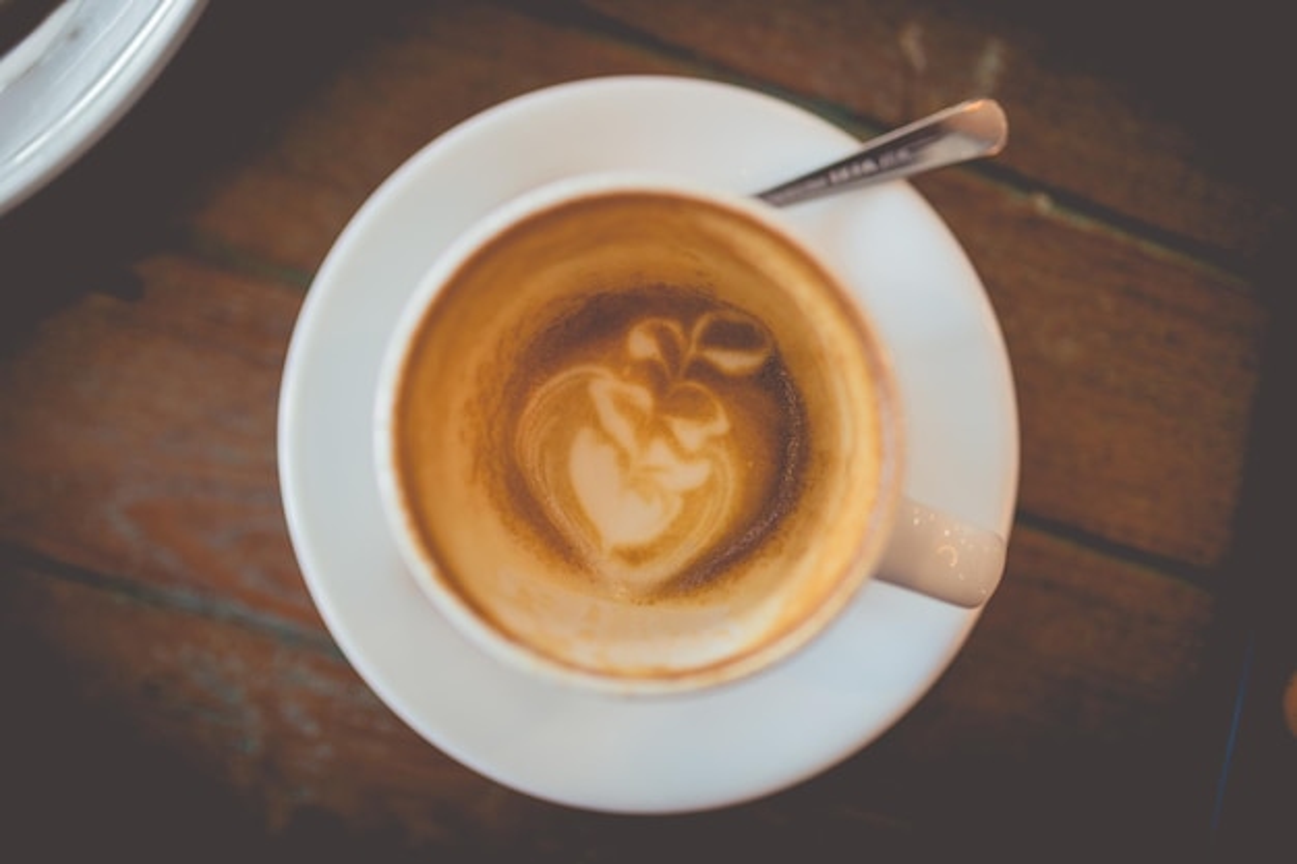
Based on this photo, what's the distance between the metal spoon near column 906, row 152 and the white saucer near column 585, row 724 (centimeters)? Round it.
13
What's the distance between the surface at column 496, row 730 and the white coffee cup near column 649, row 442 (centimeters)? Round it.
7
Tell me the distance between the camera and the white saucer near column 585, row 724. [centimeters] Round it.
28
Report the depth value at the metal spoon near column 906, row 152. [centimeters] Round it.
26
